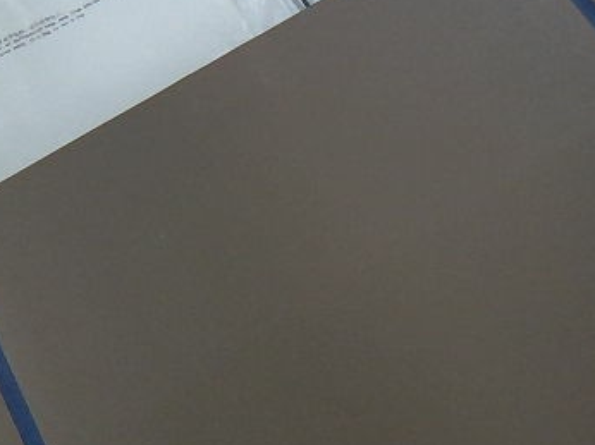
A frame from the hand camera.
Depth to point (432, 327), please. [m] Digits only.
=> 0.431
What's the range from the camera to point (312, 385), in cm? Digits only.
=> 43.1
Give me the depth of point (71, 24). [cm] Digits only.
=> 64.9
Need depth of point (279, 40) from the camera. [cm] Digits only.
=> 49.9
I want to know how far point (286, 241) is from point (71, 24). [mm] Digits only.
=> 306
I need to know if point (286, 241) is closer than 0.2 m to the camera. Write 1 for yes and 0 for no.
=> 0
